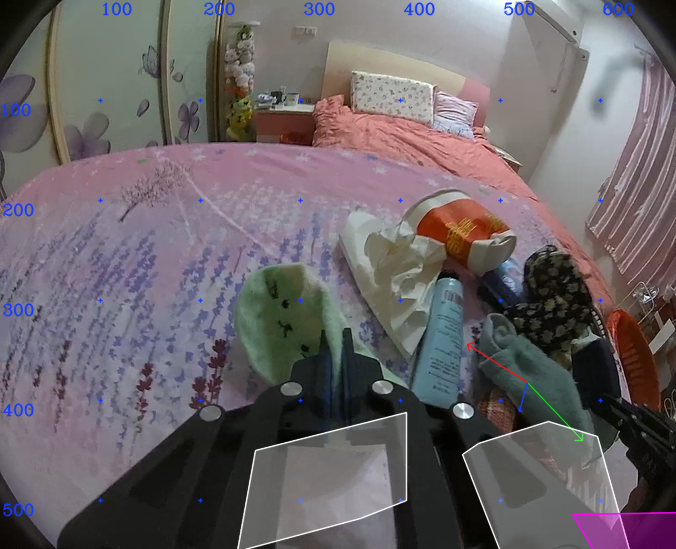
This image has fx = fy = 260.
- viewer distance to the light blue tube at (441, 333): 0.15 m
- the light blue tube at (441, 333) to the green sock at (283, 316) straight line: 0.10 m
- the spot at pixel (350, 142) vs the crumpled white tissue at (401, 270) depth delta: 0.94 m
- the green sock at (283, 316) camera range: 0.13 m
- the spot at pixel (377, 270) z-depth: 0.17 m
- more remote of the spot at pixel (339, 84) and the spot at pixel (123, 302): The spot at pixel (339, 84)
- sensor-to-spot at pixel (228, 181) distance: 0.26 m
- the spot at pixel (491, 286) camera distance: 0.19 m
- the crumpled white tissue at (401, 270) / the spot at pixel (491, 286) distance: 0.09 m
